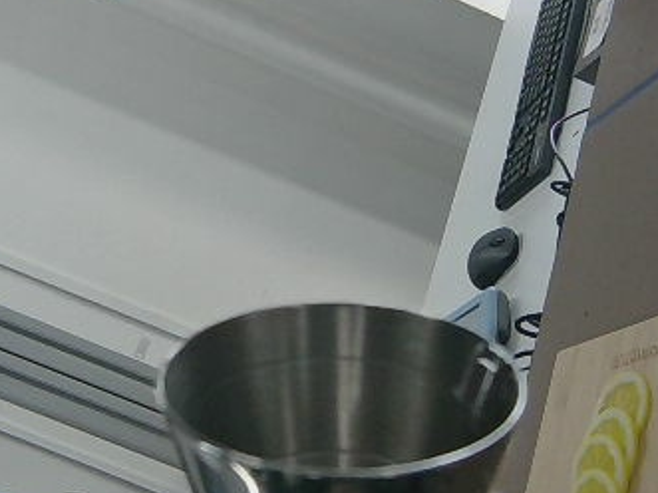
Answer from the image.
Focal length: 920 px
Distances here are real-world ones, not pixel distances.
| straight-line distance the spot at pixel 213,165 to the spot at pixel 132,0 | 0.56 m |
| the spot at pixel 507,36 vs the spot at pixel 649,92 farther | The spot at pixel 507,36 |
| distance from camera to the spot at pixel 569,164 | 1.18 m |
